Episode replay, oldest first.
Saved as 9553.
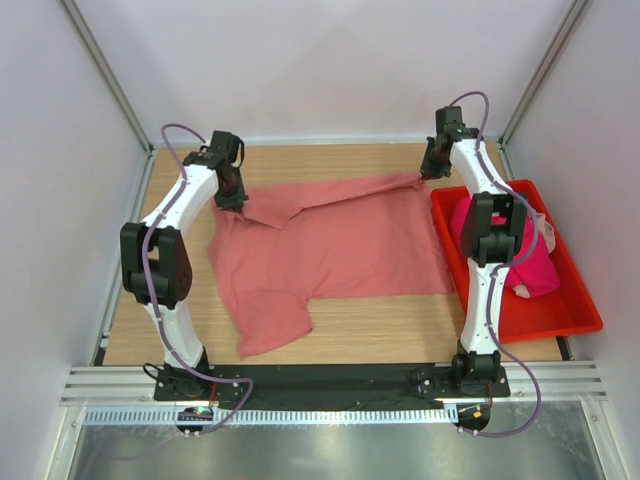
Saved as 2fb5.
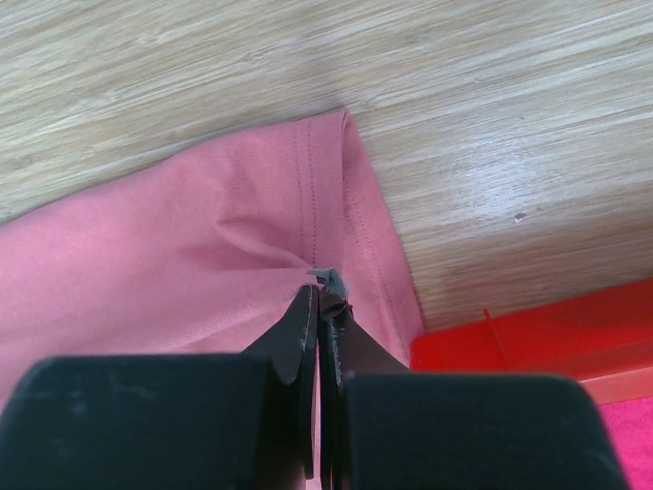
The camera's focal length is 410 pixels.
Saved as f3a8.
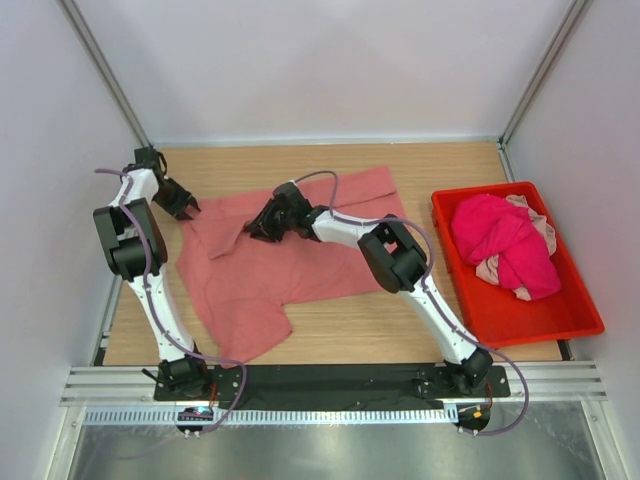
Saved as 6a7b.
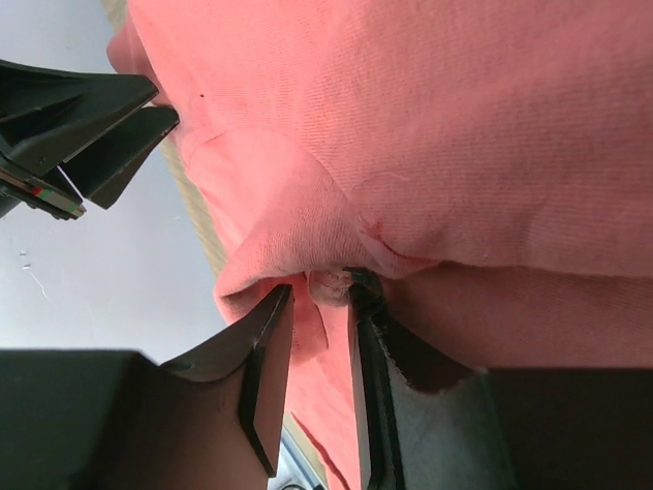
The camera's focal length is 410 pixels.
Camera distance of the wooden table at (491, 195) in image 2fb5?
The range from the camera to the wooden table at (491, 195) in image 2fb5 is 193 millimeters.
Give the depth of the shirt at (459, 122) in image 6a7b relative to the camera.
Relative to the camera, the shirt at (459, 122) in image 6a7b sits at a depth of 66 millimeters.
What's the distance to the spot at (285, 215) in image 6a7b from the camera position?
Along the camera's viewing axis, the spot at (285, 215) in image 6a7b is 107 millimeters out.
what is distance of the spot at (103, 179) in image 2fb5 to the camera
The spot at (103, 179) in image 2fb5 has a depth from the camera of 219 millimeters.
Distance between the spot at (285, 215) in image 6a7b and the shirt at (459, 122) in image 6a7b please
Straight-line distance, the spot at (285, 215) in image 6a7b to the shirt at (459, 122) in image 6a7b: 54 millimeters.
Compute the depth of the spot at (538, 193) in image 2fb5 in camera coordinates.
The photo places the spot at (538, 193) in image 2fb5 at a depth of 189 millimeters.
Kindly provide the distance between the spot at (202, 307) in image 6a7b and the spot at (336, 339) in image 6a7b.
A string stretched from the spot at (202, 307) in image 6a7b to the spot at (336, 339) in image 6a7b would measure 416 millimeters.
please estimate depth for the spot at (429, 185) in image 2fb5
Measured from the camera, the spot at (429, 185) in image 2fb5 is 195 millimeters away.
